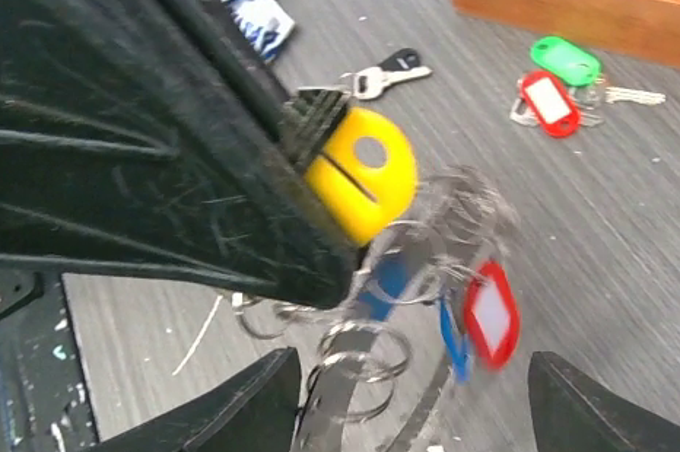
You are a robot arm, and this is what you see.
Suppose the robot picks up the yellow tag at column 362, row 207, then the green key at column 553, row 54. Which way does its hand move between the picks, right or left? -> right
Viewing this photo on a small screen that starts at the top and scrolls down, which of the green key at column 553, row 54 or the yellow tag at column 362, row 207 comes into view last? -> the yellow tag
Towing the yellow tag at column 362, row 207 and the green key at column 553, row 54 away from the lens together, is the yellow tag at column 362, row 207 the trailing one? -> yes
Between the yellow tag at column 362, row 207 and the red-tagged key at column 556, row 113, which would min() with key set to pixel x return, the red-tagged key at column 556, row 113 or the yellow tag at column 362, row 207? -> the yellow tag
